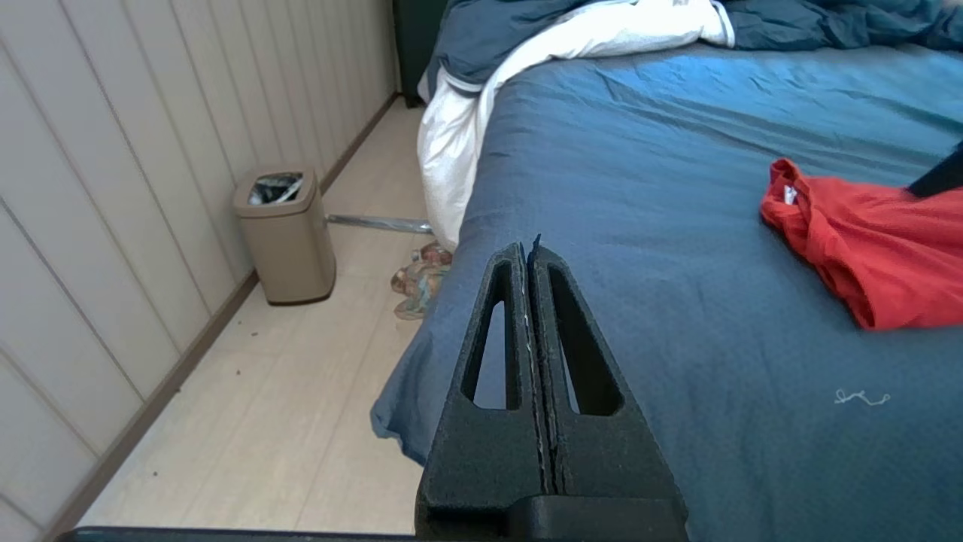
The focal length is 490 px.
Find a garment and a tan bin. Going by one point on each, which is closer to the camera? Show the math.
Garment: at (877, 238), depth ≈ 40.3 cm
Tan bin: at (286, 226), depth ≈ 107.0 cm
Compare the depths: 40.3 < 107.0
Closer to the camera: garment
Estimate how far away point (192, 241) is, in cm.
102.2
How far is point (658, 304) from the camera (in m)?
0.413
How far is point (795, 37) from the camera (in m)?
0.958
